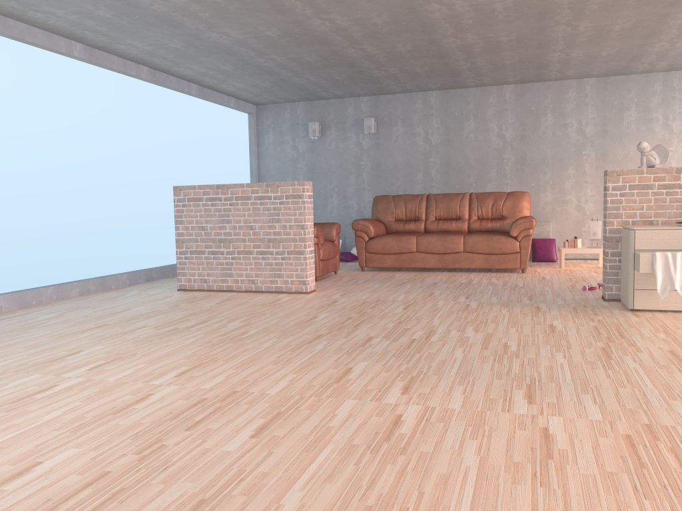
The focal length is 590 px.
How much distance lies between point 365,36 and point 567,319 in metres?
3.37

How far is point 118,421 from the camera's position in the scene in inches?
89.8

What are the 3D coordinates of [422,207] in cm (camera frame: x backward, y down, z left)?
(-779, -64, -108)

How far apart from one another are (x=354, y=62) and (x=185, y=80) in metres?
2.25

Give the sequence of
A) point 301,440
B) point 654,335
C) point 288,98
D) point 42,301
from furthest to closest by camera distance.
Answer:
point 288,98 > point 42,301 > point 654,335 > point 301,440

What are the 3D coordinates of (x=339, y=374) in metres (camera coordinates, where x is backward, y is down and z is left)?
(-2.85, 0.58, 0.01)

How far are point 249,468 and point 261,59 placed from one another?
18.2 feet

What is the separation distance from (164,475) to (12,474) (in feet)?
1.57

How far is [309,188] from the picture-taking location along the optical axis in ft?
18.3

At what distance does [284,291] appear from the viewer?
18.4 feet

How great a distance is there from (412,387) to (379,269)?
493 centimetres

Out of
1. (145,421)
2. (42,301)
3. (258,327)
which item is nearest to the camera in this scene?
(145,421)

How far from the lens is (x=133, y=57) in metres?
6.37

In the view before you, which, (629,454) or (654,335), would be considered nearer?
(629,454)

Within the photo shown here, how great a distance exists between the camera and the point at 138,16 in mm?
5052

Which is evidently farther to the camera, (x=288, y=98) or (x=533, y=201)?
(x=288, y=98)

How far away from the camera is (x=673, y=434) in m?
2.03

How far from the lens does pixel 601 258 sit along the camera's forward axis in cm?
754

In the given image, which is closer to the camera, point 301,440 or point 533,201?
point 301,440

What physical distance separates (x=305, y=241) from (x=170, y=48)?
251 centimetres

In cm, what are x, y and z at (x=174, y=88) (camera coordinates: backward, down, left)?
(-738, -208, 208)

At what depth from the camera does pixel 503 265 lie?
684 centimetres

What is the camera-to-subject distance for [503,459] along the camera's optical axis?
6.12 feet
